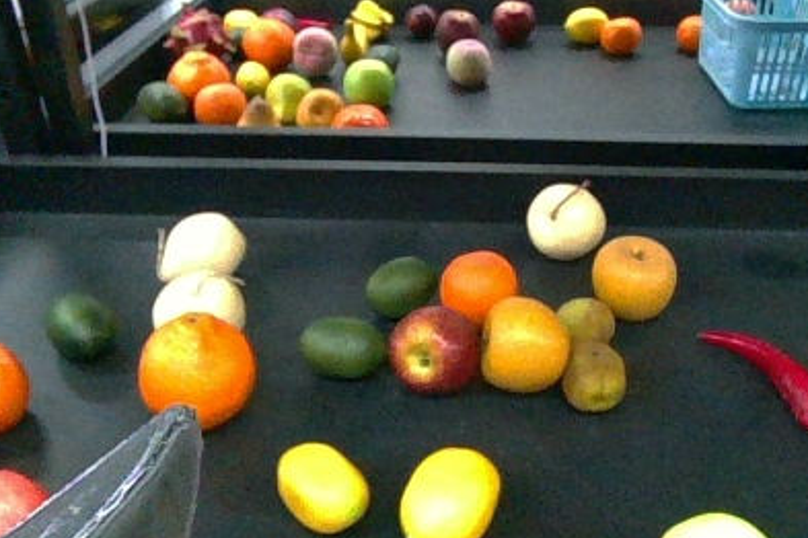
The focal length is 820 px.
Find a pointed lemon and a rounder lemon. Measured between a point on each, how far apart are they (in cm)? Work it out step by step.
Pointed lemon: pixel (451, 502), depth ≈ 57.8 cm
Rounder lemon: pixel (321, 483), depth ≈ 60.0 cm
Gap in the image plane ≈ 9.5 cm
Depth gap = 60.0 − 57.8 = 2.2 cm
Distance = √(gap in the image plane² + depth gap²) = √(9.5² + 2.2²) = 9.8 cm
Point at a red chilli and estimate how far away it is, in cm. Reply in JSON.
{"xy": [774, 374], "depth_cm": 74.5}
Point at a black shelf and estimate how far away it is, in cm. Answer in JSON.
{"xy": [769, 276], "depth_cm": 90.3}
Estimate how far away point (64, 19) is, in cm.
98.7
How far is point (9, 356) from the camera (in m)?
0.69
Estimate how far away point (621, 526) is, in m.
0.61
